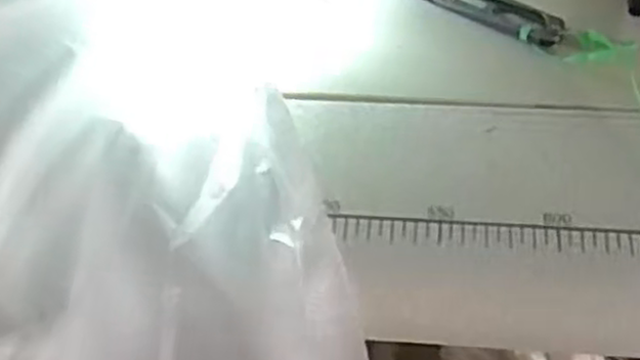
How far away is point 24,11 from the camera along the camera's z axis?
0.387 metres

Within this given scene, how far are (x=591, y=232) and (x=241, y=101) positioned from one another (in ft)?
0.555

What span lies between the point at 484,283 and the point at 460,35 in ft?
0.444

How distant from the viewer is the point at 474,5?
406mm

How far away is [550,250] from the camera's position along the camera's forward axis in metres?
0.329

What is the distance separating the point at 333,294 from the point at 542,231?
9.3 centimetres

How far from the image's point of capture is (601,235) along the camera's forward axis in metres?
0.331

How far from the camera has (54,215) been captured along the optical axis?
1.068 ft

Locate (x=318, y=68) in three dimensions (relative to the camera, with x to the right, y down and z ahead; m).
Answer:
(0.000, -0.056, 0.394)

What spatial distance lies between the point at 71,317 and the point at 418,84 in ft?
0.633

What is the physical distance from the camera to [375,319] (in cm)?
33.2

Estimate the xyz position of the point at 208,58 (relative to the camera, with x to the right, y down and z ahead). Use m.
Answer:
(-0.054, -0.059, 0.390)

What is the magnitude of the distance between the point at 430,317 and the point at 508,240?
0.152 ft

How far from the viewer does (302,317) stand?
326mm

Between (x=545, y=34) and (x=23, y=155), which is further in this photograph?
(x=545, y=34)

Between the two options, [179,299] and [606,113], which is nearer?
[179,299]

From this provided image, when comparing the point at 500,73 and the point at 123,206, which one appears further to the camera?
the point at 500,73

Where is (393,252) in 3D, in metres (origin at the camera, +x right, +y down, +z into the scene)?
(0.031, 0.031, 0.337)

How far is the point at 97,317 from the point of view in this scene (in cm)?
31.2

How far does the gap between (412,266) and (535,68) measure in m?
0.124

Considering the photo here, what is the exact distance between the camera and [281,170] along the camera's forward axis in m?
0.340
